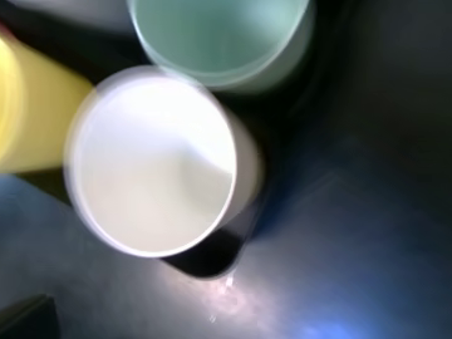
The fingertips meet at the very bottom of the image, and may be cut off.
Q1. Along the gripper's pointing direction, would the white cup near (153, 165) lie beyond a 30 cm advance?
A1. no

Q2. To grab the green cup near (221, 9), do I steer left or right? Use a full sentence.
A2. With respect to the fingers, the green cup near (221, 9) is located on the left.

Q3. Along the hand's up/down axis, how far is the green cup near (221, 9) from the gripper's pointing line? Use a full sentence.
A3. The up/down offset of the green cup near (221, 9) from the tool axis, in the tool frame, is 5.4 cm up.

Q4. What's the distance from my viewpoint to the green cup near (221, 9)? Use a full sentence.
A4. Relative to the camera, the green cup near (221, 9) sits at a depth of 22.1 cm.

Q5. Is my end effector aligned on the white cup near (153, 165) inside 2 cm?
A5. no

